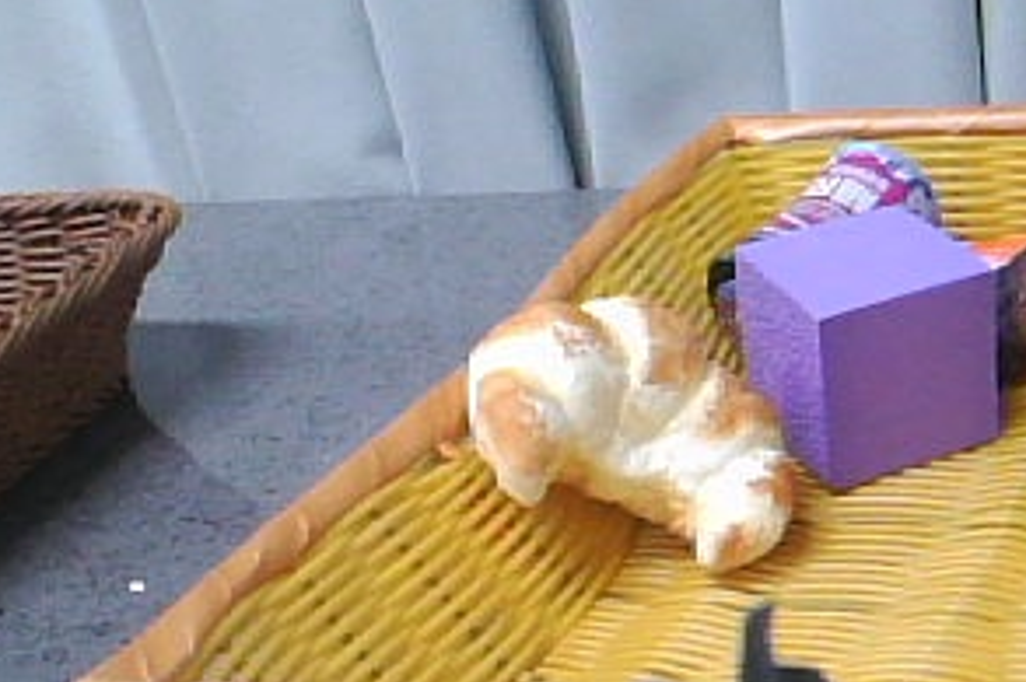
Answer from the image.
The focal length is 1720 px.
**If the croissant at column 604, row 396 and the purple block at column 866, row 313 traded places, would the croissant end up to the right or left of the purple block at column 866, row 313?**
right

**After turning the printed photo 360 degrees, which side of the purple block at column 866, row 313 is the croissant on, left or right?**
left

